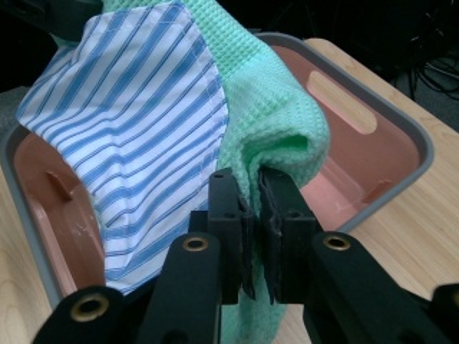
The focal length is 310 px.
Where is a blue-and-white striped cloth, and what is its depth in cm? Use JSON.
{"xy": [124, 103], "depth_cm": 13.3}
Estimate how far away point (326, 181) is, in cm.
30.7
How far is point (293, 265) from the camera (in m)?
0.07
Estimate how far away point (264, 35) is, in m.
0.30
